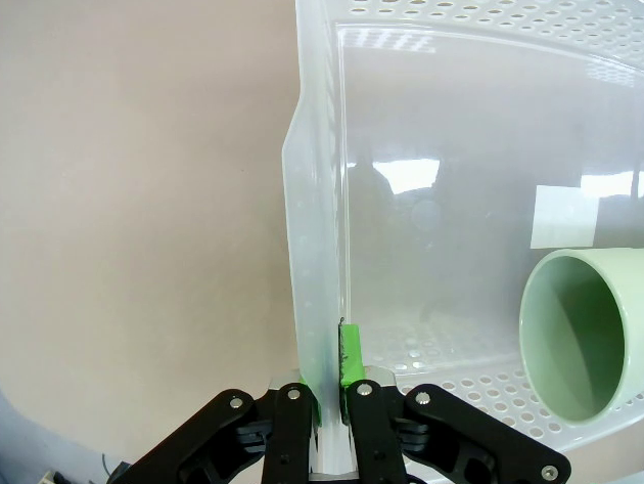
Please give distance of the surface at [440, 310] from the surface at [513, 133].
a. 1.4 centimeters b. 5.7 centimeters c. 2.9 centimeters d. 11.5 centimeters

d.

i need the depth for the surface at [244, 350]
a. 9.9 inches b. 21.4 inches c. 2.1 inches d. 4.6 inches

a.

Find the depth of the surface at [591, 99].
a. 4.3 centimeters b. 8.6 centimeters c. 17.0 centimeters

c.

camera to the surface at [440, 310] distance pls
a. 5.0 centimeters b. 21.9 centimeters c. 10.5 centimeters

b.

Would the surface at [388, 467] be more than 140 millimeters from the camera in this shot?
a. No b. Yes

a.

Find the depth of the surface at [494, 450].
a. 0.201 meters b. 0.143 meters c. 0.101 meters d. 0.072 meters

d.

